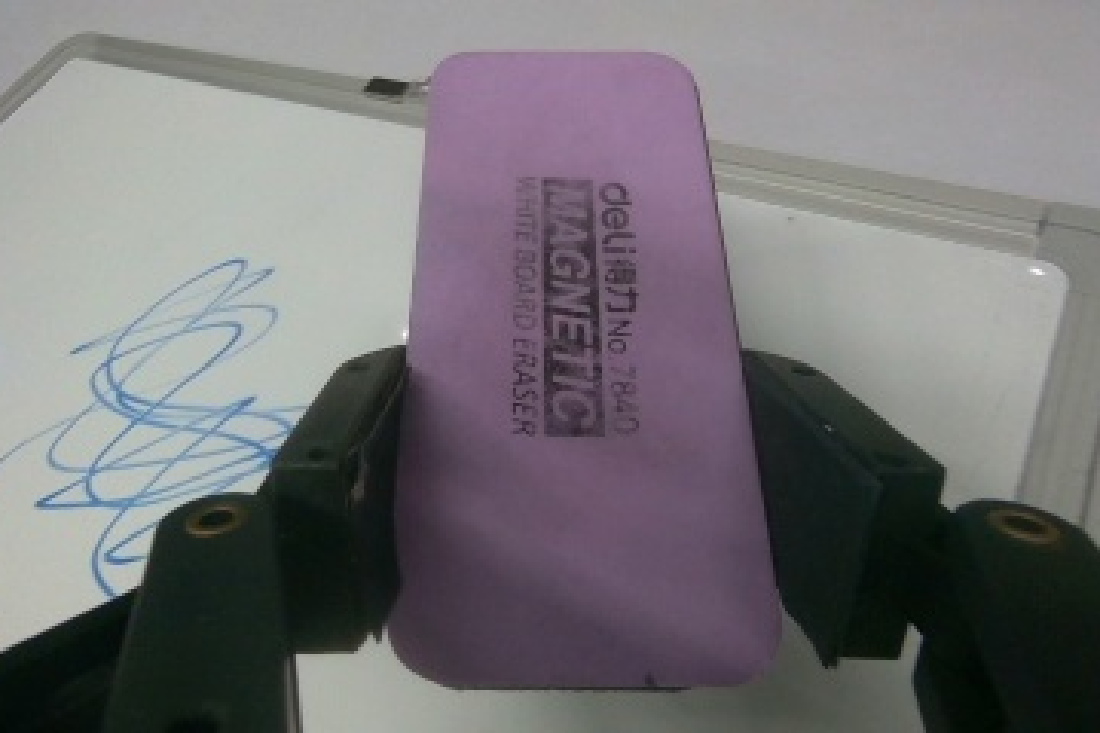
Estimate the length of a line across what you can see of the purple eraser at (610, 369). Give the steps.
Actual size ≈ 4.2 cm
Edge pixels: (410, 369), (740, 369)
Size in pixels = 740 − 410 = 330 px
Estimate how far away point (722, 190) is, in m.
0.191
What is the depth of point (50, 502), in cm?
19.6
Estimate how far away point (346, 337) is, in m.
0.199
